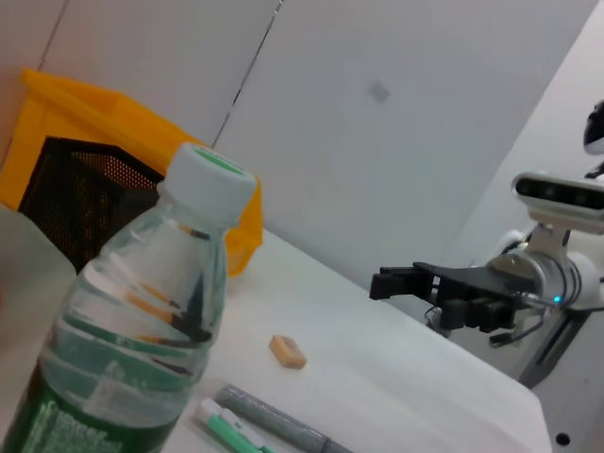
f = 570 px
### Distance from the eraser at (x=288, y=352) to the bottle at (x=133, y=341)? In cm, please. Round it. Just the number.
31

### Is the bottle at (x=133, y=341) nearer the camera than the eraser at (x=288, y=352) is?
yes

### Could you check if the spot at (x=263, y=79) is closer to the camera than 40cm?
no

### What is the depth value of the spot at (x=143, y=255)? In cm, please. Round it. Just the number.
20

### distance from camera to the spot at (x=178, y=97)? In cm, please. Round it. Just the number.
77

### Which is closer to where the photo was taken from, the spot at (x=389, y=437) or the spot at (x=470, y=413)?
spot at (x=389, y=437)

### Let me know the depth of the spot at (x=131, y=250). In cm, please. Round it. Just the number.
20

